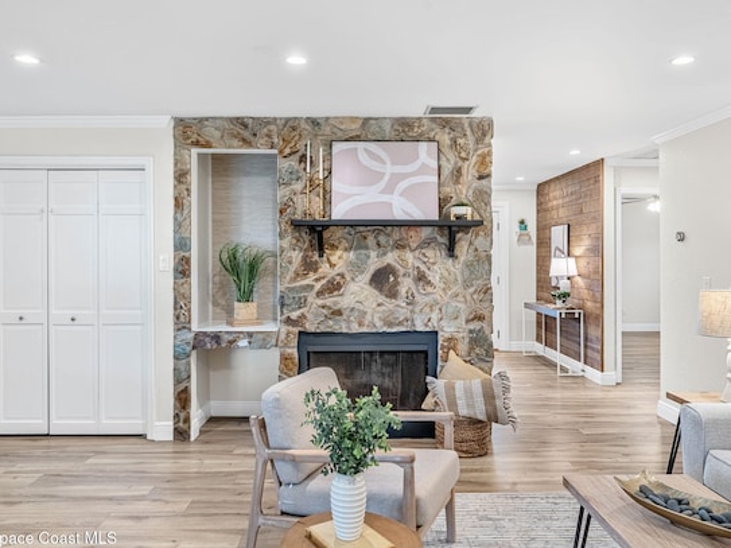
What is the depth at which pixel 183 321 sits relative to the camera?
4.05 meters

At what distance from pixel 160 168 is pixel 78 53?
1287mm

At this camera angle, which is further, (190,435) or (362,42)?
(190,435)

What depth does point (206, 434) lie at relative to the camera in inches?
165

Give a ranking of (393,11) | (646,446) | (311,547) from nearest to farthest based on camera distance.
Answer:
(311,547)
(393,11)
(646,446)

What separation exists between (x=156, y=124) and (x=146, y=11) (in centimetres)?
180

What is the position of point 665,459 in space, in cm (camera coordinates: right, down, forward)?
(202, 125, 358)

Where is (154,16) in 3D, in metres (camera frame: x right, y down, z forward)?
(-0.95, -1.16, 2.40)

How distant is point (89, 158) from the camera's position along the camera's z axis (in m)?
4.03

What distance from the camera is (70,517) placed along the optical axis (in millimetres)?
2802

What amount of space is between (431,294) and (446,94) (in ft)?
4.74

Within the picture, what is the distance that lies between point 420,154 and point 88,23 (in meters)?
2.33

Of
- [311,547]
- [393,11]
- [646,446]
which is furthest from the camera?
[646,446]

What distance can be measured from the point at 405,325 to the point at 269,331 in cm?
105

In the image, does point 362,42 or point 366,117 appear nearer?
point 362,42

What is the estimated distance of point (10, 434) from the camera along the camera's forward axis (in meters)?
4.12

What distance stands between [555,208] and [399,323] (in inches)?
158

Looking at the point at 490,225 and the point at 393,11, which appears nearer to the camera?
the point at 393,11

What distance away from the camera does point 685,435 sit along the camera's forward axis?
263cm

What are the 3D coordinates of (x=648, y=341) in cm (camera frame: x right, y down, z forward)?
(487, 116, 915)

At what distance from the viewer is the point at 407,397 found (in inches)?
163

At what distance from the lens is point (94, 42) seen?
2674 millimetres

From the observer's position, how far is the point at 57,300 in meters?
4.10
